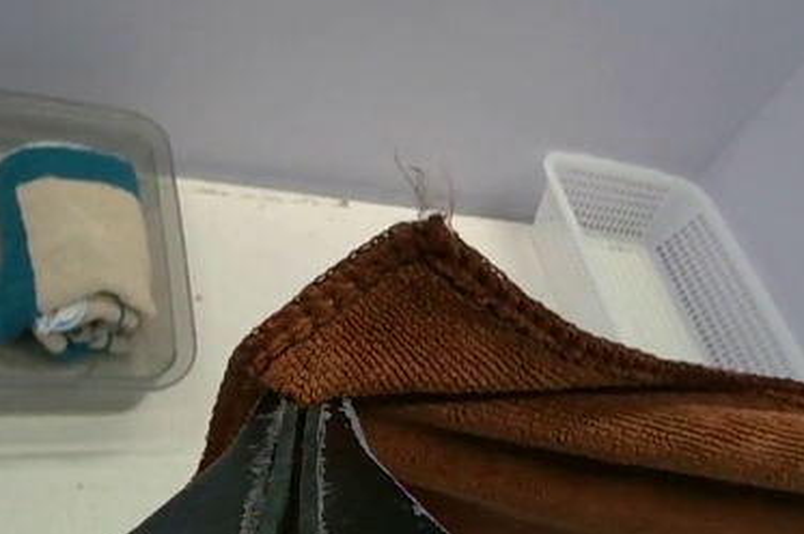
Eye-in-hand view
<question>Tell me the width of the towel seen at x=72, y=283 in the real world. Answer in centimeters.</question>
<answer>11.8 centimeters</answer>
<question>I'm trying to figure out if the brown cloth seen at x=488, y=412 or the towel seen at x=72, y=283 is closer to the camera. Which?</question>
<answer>The brown cloth</answer>
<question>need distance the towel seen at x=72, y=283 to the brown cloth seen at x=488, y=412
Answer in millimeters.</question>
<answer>539 millimeters</answer>
